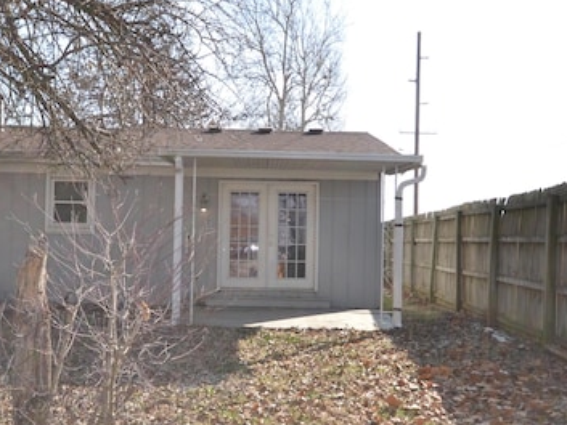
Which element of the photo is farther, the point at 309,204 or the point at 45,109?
the point at 309,204

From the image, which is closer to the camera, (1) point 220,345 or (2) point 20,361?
(2) point 20,361

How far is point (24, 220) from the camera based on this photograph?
12138 millimetres

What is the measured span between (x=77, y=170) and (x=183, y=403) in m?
4.23

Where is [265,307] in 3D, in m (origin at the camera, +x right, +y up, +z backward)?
(-0.29, -1.53, -12.30)

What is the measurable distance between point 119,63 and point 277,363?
11.6 ft

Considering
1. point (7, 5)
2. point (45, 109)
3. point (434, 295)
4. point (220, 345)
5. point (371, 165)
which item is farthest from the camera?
point (434, 295)

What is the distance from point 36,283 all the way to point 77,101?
429cm

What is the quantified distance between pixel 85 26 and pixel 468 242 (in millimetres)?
7229

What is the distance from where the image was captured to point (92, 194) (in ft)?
39.1

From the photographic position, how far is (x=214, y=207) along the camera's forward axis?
12.7 metres

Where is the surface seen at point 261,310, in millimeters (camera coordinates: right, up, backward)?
(-357, -1550, -12079)

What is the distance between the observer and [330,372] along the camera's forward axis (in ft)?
25.5

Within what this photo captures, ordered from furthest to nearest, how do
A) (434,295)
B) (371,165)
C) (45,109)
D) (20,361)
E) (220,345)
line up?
(434,295) > (371,165) > (220,345) > (45,109) > (20,361)

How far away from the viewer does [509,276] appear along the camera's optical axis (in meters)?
9.87

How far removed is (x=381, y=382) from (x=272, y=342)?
94.7 inches

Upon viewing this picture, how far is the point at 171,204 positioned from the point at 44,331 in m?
8.77

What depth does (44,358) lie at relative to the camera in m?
3.69

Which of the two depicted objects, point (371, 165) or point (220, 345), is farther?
point (371, 165)

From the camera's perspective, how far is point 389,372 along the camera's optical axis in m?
7.75

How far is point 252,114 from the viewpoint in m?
24.1

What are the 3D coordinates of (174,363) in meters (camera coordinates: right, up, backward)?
(-1.19, -1.64, -8.25)

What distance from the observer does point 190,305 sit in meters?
10.6
